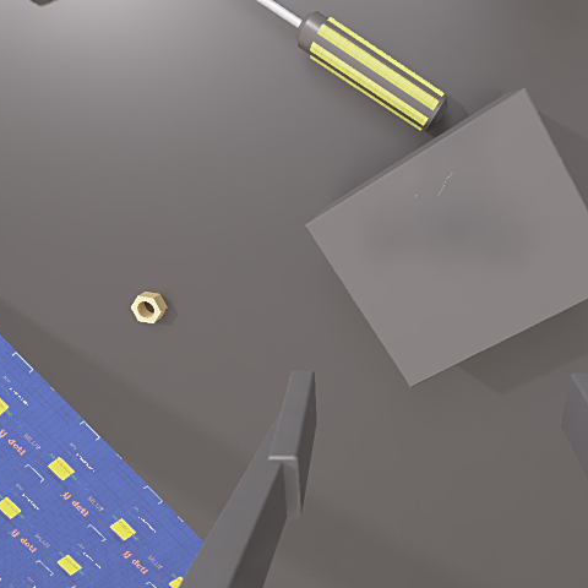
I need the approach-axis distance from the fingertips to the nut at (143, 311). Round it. 16 centimetres
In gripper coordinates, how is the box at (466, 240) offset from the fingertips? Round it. 2 centimetres to the right, 2 centimetres up, 9 centimetres forward
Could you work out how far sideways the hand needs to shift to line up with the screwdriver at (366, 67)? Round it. 2 centimetres to the left
